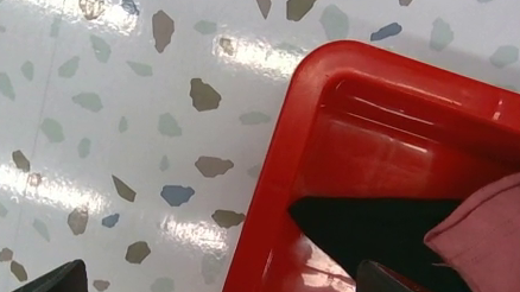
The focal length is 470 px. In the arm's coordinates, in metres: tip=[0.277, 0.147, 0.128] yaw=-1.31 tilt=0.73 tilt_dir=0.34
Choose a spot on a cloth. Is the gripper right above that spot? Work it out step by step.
Cloth: pixel (519, 240)
Where the gripper would land: (236, 218)
Gap right in the picture ≈ 0.138 m
Gap up in the picture ≈ -0.003 m
Picture right, in the arm's axes = (cos(yaw), sin(yaw)) = (cos(-1.31), sin(-1.31)) = (0.258, -0.966)
Picture up, in the arm's axes = (-sin(yaw), cos(yaw)) = (0.966, 0.258)
Move = gap right * picture right + gap up * picture up = 0.138 * (0.258, -0.966) + (-0.003) * (0.966, 0.258) = (0.033, -0.134) m
Target = tip + move = (0.277, 0.147) + (0.033, -0.134) = (0.310, 0.013) m
Distance to move = sqrt(0.033^2 + (-0.134)^2) = 0.138 m
Lined up (within 0.02 m)? 0.138 >= 0.02, so no
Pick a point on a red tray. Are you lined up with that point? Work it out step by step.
Red tray: pixel (376, 124)
Where the gripper would land: (236, 218)
Gap right in the picture ≈ 0.074 m
Gap up in the picture ≈ 0.053 m
Picture right, in the arm's axes = (cos(yaw), sin(yaw)) = (cos(-1.31), sin(-1.31)) = (0.258, -0.966)
Picture up, in the arm's axes = (-sin(yaw), cos(yaw)) = (0.966, 0.258)
Move = gap right * picture right + gap up * picture up = 0.074 * (0.258, -0.966) + 0.053 * (0.966, 0.258) = (0.070, -0.058) m
Target = tip + move = (0.277, 0.147) + (0.070, -0.058) = (0.347, 0.089) m
Distance to move = sqrt(0.070^2 + (-0.058)^2) = 0.091 m
Lined up (within 0.02 m)? 0.091 >= 0.02, so no
